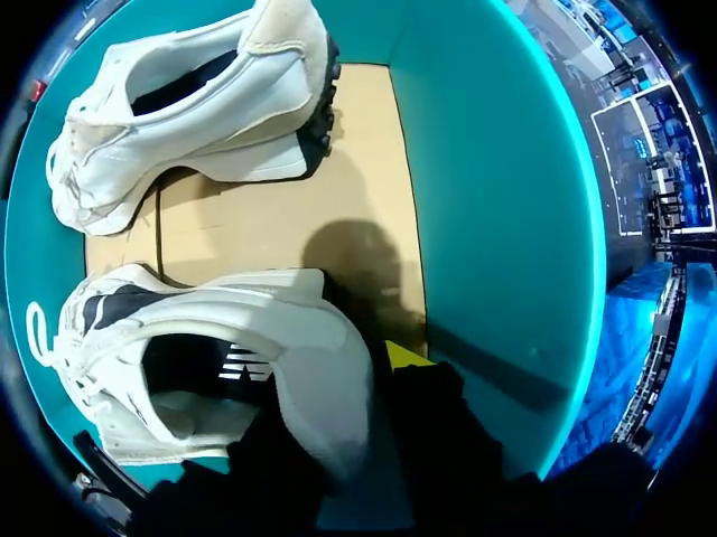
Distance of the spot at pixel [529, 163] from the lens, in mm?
Its depth is about 63 mm.
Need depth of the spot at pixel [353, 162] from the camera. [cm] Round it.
Roughly 16 cm from the viewpoint.
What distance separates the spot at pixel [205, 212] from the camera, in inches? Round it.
Roughly 6 in from the viewpoint.
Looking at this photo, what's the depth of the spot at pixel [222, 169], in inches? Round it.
Estimated at 5 in.
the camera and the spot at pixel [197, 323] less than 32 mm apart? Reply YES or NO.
NO.
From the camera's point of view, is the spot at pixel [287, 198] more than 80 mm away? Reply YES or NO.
YES.
